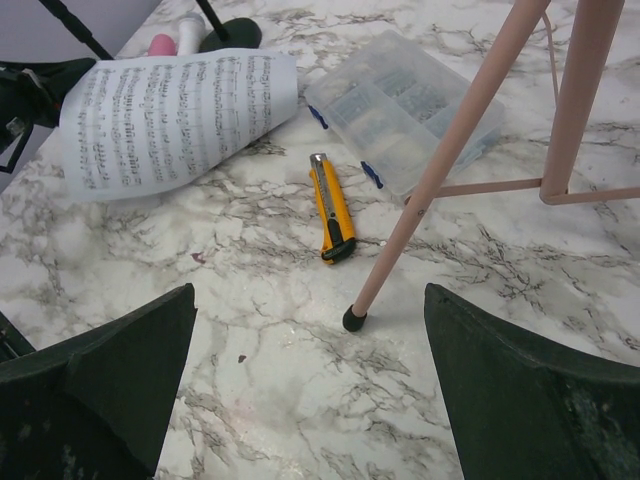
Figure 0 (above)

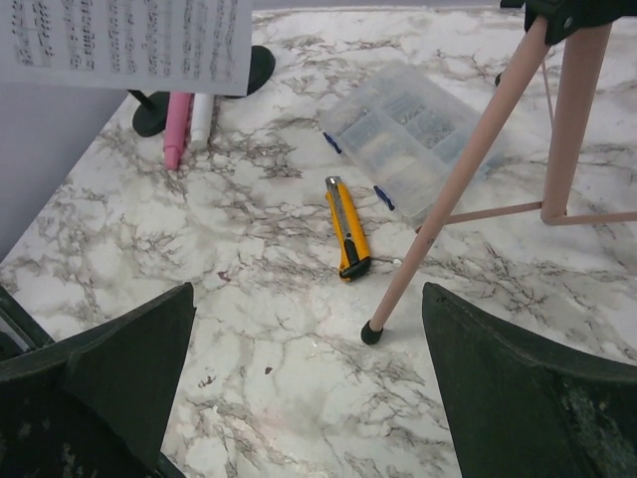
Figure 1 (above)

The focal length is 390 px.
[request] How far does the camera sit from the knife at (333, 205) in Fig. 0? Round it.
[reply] ~0.43 m
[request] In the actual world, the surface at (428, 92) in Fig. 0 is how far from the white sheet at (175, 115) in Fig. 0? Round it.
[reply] ~0.30 m
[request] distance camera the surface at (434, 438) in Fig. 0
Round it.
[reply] ~0.31 m
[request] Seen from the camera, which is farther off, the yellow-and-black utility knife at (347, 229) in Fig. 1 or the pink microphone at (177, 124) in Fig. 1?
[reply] the pink microphone
